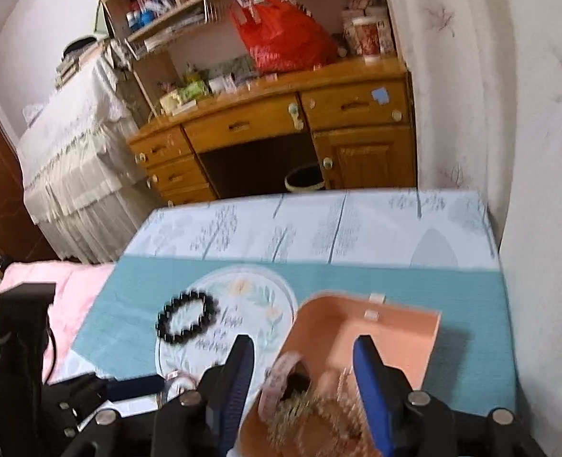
Q: For this image, determine the depth of the point at (215, 273).
A: 0.124 m
B: 0.423 m
C: 0.229 m
A: B
Q: For this image, determine the depth of the point at (490, 298).
A: 1.142 m
B: 0.252 m
C: 2.431 m
D: 0.537 m
A: B
Q: For this image, determine the depth of the point at (109, 73).
A: 2.161 m
B: 1.126 m
A: B
Q: For this image, determine the depth of the point at (540, 224).
A: 0.165 m
B: 0.248 m
A: A
